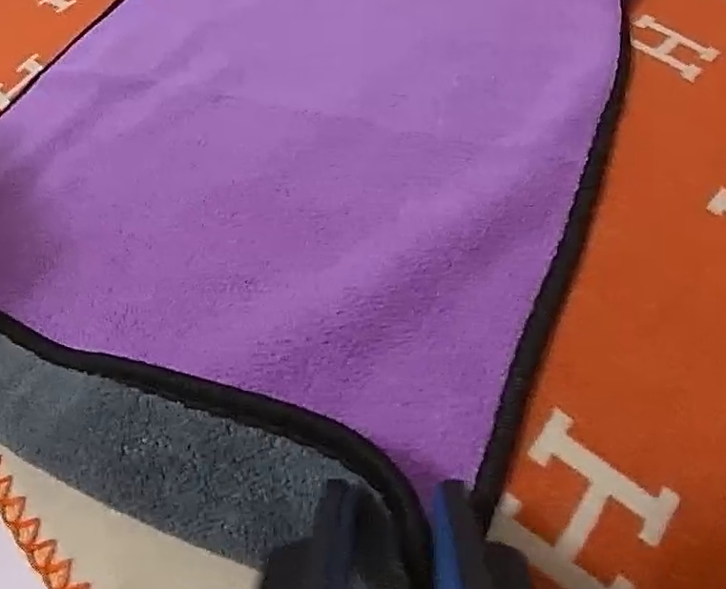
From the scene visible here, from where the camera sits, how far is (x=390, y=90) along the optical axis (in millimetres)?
229

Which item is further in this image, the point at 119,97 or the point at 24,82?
the point at 24,82

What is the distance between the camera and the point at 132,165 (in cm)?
22.2

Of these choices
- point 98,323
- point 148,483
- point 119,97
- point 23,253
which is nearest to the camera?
point 148,483

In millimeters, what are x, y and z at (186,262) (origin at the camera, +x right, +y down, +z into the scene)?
(-60, -11, 192)

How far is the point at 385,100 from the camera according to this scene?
0.741ft

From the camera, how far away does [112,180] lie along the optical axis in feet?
0.717

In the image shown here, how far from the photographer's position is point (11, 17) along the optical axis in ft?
1.130

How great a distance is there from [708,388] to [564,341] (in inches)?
1.93

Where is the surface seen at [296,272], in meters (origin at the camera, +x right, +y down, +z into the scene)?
(-0.021, -0.007, 0.185)

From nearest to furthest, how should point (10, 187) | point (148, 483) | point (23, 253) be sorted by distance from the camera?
point (148, 483) → point (23, 253) → point (10, 187)

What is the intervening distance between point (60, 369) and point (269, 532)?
85mm

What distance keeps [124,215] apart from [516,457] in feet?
0.532

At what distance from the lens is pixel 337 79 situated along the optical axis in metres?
0.236

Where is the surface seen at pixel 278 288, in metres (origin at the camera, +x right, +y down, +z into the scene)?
(-0.027, -0.002, 0.183)

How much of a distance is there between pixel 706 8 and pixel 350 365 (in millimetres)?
303

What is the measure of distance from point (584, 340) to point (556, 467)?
1.62 inches

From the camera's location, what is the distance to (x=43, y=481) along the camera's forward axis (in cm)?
15.8

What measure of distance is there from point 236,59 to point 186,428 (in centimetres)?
18.3

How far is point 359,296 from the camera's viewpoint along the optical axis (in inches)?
7.02

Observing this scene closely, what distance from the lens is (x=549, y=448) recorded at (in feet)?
0.496

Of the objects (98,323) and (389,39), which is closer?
(98,323)

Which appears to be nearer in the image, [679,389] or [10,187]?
[679,389]
